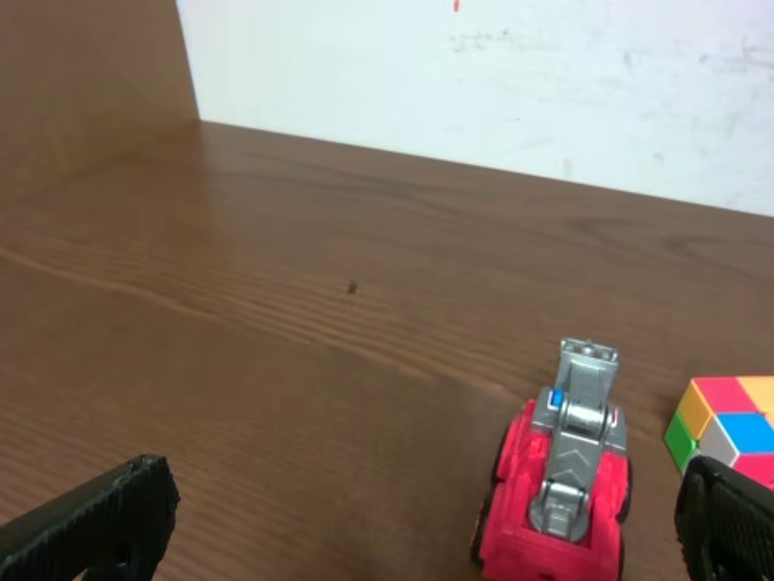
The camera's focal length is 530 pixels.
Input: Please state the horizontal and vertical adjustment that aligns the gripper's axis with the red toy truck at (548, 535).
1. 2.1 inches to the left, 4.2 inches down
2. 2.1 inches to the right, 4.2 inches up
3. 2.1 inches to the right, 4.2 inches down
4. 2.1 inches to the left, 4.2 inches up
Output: 3. 2.1 inches to the right, 4.2 inches down
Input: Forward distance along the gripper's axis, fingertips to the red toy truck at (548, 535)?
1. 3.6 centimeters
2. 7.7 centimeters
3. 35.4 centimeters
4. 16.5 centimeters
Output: 2. 7.7 centimeters
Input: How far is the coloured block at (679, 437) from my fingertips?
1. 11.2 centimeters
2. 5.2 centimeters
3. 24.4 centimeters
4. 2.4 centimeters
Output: 3. 24.4 centimeters
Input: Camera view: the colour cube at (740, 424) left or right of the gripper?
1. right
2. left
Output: 1. right
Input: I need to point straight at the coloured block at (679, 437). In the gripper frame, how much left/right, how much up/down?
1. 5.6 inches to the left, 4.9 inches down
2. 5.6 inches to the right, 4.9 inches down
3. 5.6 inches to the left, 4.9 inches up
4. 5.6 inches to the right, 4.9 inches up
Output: 2. 5.6 inches to the right, 4.9 inches down
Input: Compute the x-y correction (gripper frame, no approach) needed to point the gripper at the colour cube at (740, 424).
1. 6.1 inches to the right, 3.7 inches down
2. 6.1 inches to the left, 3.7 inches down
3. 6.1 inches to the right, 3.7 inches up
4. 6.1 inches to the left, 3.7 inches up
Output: 1. 6.1 inches to the right, 3.7 inches down
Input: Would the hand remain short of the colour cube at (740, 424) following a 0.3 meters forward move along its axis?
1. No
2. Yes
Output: 1. No
